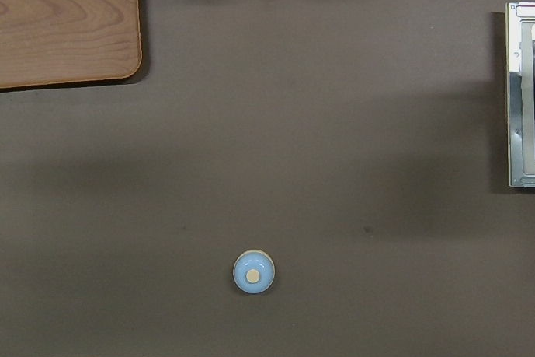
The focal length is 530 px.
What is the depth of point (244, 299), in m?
0.825
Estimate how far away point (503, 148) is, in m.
0.840
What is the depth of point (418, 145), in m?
0.849
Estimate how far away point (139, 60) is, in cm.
85.0
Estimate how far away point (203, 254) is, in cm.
83.5
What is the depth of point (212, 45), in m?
0.860
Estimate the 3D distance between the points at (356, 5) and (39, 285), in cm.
66.7
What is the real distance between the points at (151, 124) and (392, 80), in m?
0.395
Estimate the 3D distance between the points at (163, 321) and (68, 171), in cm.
27.8
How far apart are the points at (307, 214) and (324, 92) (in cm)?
19.7
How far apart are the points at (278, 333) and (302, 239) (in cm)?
14.7
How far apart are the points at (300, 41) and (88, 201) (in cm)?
42.4
